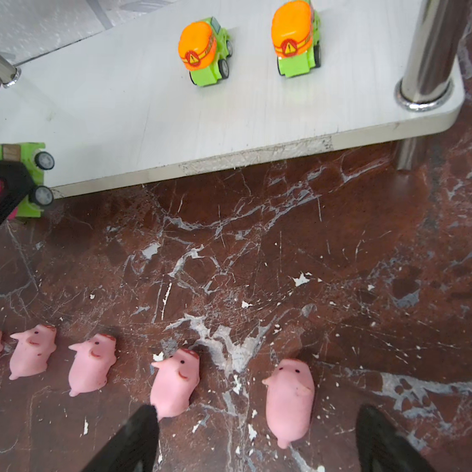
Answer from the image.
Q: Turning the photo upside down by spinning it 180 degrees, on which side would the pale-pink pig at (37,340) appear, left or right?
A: Right
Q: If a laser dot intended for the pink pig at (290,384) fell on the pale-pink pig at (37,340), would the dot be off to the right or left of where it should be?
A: Left
